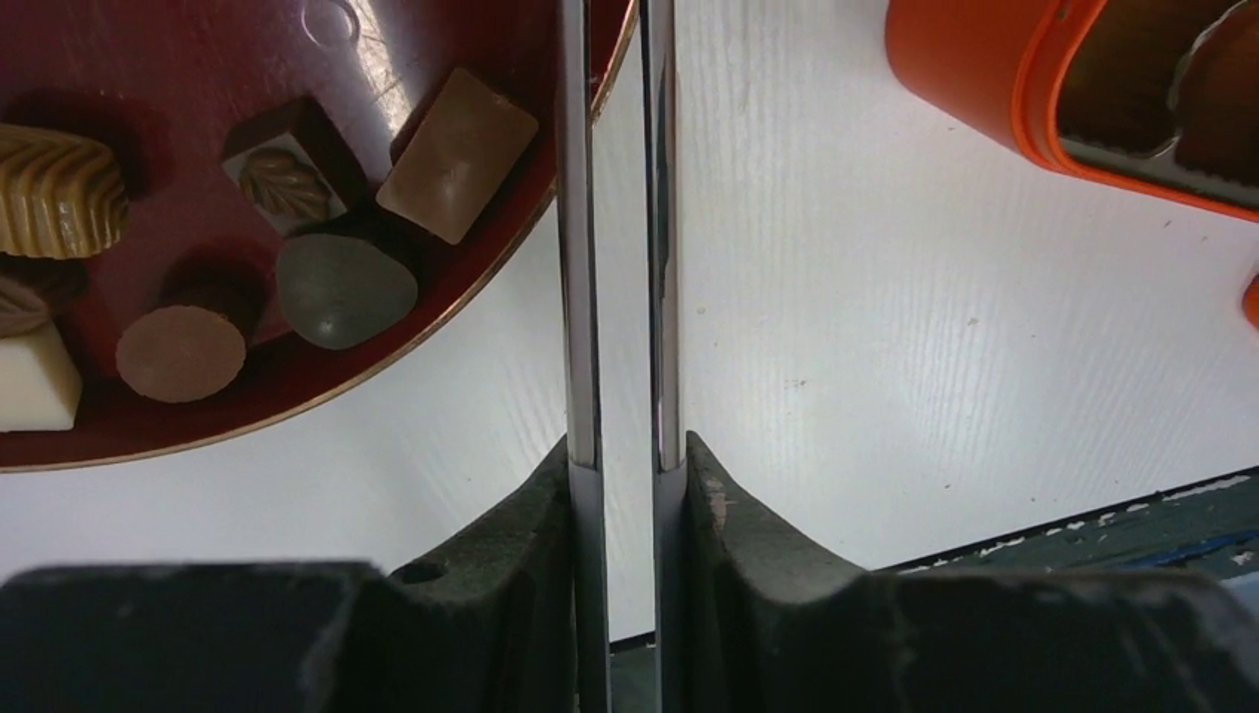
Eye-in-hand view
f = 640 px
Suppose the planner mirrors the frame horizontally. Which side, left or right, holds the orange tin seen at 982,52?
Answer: left
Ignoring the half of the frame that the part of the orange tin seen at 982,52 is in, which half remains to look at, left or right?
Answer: left
